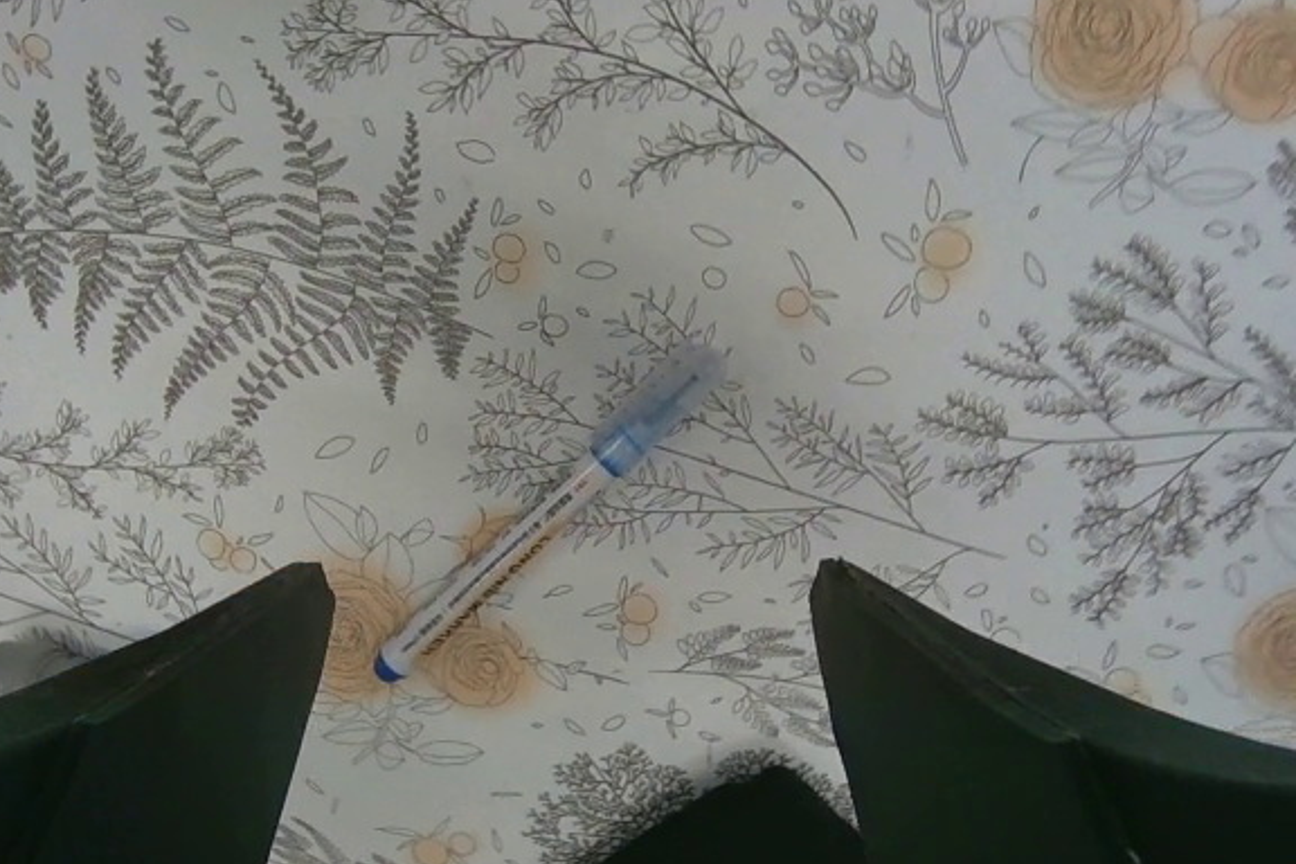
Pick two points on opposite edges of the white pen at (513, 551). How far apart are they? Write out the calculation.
Actual size ~ 13.4 cm
Opposite edges: (384, 681), (715, 350)
Apparent size = sqrt((715 - 384)**2 + (681 - 350)**2) = 468 px
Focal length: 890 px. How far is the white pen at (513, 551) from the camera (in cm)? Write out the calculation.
Distance from the camera = focal length * actual size / apparent size = 890 * 13.4 / 468 = 25.5 cm
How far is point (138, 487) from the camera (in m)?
0.26
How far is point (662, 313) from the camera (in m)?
0.24
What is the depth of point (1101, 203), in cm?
22.9
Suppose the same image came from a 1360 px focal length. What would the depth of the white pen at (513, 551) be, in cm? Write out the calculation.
Distance from the camera = focal length * actual size / apparent size = 1360 * 13.4 / 468 = 38.9 cm
